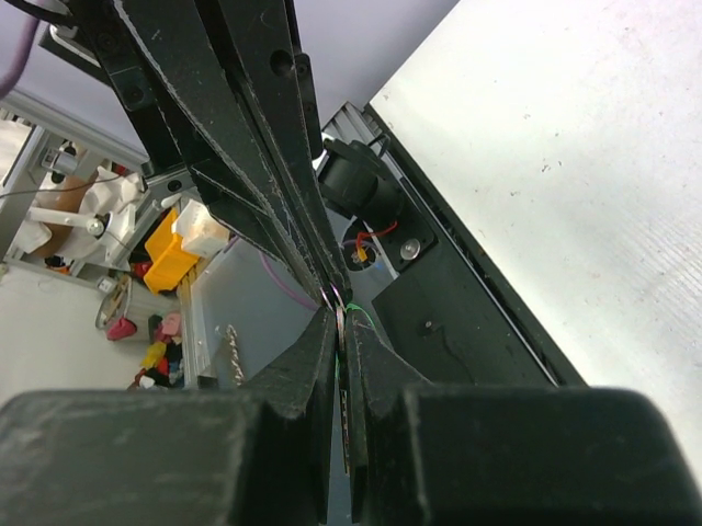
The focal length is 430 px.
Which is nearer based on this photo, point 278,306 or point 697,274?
point 697,274

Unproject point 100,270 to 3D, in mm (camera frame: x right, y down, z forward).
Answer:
(-1690, 59, 2916)

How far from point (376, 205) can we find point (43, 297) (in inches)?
109.64

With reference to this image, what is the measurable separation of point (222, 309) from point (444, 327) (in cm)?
51.2

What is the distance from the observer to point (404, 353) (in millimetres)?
519

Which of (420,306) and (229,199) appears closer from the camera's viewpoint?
(229,199)

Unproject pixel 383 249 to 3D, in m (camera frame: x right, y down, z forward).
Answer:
(0.048, -0.017, 0.600)

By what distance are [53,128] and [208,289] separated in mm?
411

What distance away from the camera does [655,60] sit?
1.426ft

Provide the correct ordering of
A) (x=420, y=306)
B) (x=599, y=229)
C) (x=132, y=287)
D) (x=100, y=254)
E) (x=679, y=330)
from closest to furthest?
(x=679, y=330)
(x=599, y=229)
(x=420, y=306)
(x=100, y=254)
(x=132, y=287)

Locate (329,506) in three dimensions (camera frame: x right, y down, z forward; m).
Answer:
(-0.023, 0.296, 0.517)

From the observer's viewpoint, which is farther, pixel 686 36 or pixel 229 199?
pixel 686 36

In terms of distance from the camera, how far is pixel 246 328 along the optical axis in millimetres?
773

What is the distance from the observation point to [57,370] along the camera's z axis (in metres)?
2.32

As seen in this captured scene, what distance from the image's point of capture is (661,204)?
0.39 metres

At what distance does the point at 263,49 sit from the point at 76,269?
3197mm

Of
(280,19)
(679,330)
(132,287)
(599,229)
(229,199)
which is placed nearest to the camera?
(280,19)

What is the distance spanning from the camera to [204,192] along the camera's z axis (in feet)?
0.59

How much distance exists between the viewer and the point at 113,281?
2849mm

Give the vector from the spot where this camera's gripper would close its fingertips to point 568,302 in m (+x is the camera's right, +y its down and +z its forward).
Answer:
(0.214, 0.021, 0.263)

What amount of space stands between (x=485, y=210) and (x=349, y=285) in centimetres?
40.7

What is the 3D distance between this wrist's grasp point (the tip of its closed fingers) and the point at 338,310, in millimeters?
6

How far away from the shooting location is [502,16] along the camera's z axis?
60.7 cm

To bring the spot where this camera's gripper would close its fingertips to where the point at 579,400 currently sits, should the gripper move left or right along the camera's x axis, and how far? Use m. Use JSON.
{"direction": "right", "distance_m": 0.021}

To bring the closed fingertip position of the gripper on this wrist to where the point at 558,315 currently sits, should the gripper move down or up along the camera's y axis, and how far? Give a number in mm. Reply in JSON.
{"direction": "down", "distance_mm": 33}

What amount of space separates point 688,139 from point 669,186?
0.05 m

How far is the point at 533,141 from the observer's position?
0.50m
